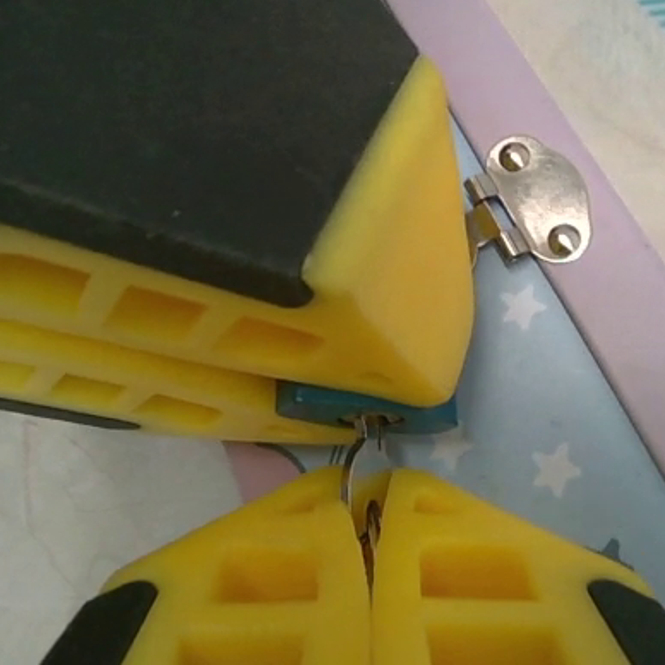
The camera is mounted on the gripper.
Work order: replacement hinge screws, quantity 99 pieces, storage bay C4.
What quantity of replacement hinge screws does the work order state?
The work order states a quantity of 99 pieces.
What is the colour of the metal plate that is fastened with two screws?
Silver.
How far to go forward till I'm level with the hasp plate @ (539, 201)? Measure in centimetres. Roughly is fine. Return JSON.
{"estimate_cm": 3}
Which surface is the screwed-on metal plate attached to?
The metal plate is attached on the pale pink or lilac border.
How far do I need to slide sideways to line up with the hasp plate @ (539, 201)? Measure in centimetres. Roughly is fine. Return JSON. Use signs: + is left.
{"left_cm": -3}
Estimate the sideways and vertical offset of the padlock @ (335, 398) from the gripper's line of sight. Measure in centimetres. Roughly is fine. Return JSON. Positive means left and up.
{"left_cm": 0, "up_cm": 2}
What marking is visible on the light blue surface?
The light blue surface is marked with white stars.
